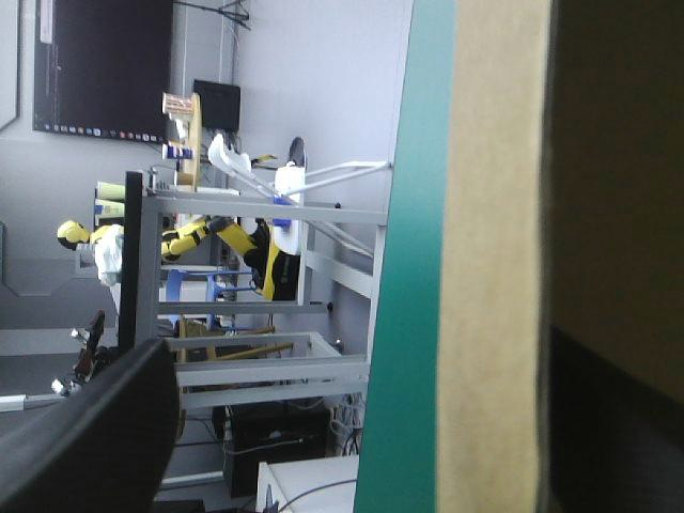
<question>What distance is the spot at pixel x=113, y=257 from the camera at? Round it. Say it as you would aloud.</question>
<answer>two hundred twenty-four centimetres</answer>
<question>What distance is the spot at pixel x=263, y=372 from the camera at? Round it. Say it as you would aloud.</question>
<answer>one hundred eighty-four centimetres</answer>
<question>What distance is the spot at pixel x=136, y=119 from the camera at? Round it. Say it as you would aloud.</question>
<answer>five hundred eighty centimetres</answer>
<question>What distance is the spot at pixel x=20, y=252 from the camera at? Round it. Say it as you would aloud.</question>
<answer>five hundred fifty centimetres</answer>
<question>What distance is the spot at pixel x=121, y=125 from the camera at? Round it. Say it as you would aloud.</question>
<answer>five hundred seventy-five centimetres</answer>
<question>What distance is the spot at pixel x=371, y=254 from the camera at? Round it. Say it as you would aloud.</question>
<answer>two hundred forty-six centimetres</answer>
<question>Where along the depth axis is the spot at pixel x=171, y=44, counting from the camera? Round it. Say it as you would aloud.</question>
<answer>five hundred eighty-seven centimetres</answer>
